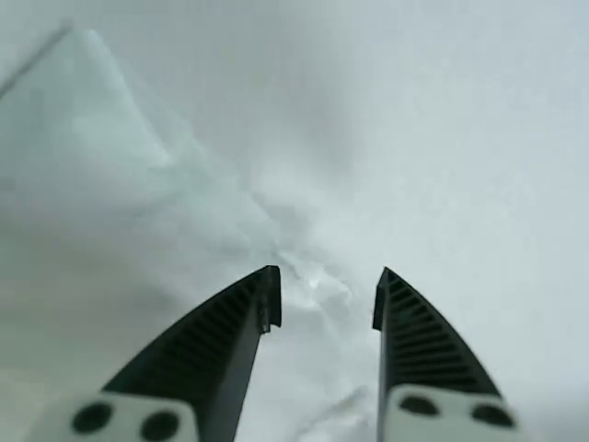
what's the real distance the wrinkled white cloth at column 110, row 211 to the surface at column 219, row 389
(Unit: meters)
Around 0.094 meters.
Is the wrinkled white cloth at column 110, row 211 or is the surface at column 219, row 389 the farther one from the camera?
The wrinkled white cloth at column 110, row 211 is the farther one.
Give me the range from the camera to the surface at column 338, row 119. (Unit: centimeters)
That's 14.9 centimeters.
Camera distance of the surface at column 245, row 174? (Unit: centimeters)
15.3 centimeters, roughly.
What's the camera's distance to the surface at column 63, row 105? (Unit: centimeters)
About 14.4 centimeters.
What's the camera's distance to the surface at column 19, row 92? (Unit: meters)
It's about 0.142 meters away.
